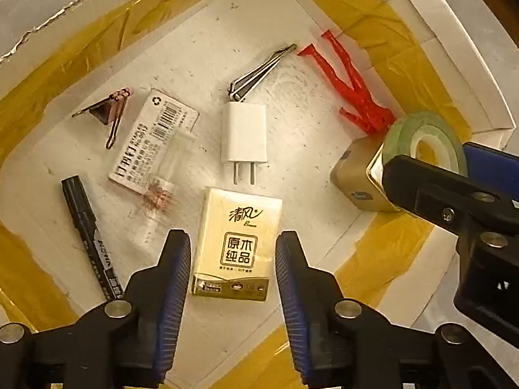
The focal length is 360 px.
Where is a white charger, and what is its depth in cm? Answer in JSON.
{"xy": [246, 119], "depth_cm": 25.4}
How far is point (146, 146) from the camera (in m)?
0.24
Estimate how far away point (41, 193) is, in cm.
22.4
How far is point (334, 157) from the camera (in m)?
0.29
